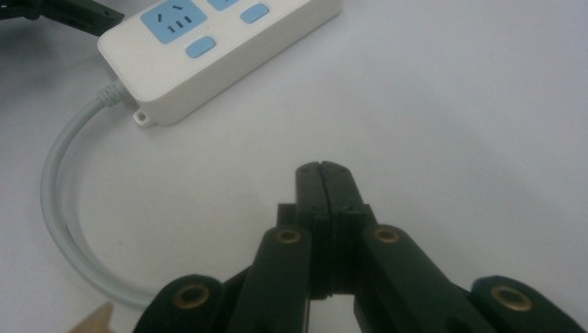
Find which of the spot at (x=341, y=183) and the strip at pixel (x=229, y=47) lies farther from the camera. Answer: The strip at pixel (x=229, y=47) is the farther one.
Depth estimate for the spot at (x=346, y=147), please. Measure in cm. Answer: 18.8 cm.
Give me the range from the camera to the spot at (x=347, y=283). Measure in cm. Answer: I'd estimate 8.1 cm.
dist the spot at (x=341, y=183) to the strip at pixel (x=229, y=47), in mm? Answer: That's roughly 130 mm.
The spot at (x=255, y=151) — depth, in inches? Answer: Roughly 7.4 in.
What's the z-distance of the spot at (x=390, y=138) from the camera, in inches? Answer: It's roughly 7.5 in from the lens.
